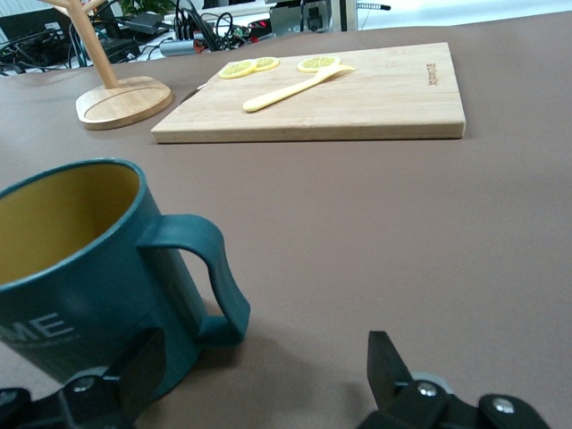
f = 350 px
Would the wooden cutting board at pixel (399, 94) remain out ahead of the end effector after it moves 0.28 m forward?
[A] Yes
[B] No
B
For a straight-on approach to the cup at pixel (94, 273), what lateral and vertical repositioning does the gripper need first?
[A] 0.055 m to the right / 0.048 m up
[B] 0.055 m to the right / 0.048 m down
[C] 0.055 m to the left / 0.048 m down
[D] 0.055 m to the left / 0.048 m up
D
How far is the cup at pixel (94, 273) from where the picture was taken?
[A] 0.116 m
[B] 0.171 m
A
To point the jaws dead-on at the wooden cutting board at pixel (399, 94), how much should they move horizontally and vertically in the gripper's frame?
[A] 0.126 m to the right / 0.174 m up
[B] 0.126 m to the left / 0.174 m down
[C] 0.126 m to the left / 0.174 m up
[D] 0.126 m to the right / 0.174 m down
A
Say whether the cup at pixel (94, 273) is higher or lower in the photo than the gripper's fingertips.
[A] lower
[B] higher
B
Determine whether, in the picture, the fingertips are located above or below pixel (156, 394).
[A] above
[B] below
A
